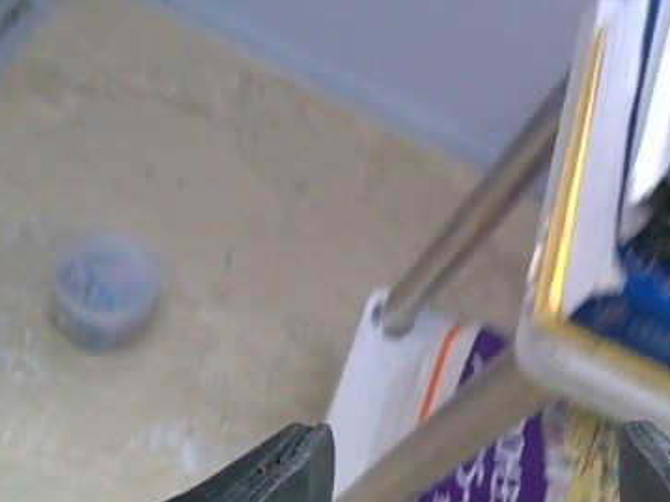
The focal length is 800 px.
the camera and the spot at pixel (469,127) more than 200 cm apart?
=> No
